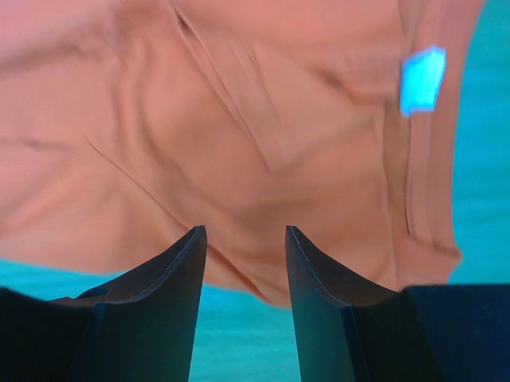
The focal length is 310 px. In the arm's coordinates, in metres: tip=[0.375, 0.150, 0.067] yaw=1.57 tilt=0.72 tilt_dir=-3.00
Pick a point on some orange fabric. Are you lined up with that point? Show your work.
Orange fabric: pixel (158, 118)
Going straight down, the gripper lands at: (257, 210)
Gap right in the picture ≈ -0.062 m
Gap up in the picture ≈ 0.059 m
Picture right, in the arm's axes = (cos(yaw), sin(yaw)) = (cos(1.57), sin(1.57)) = (0.001, 1.000)
Picture up, in the arm's axes = (-sin(yaw), cos(yaw)) = (-1.000, 0.001)
Move = gap right × picture right + gap up × picture up = -0.062 × (0.001, 1.000) + 0.059 × (-1.000, 0.001) = (-0.059, -0.062) m
Goal = tip + move = (0.375, 0.150) + (-0.059, -0.062) = (0.316, 0.088) m
Length of the move = √((-0.059)² + (-0.062)²) = 0.086 m
Lined up (within 0.02 m)? 0.086 ≥ 0.02, so no
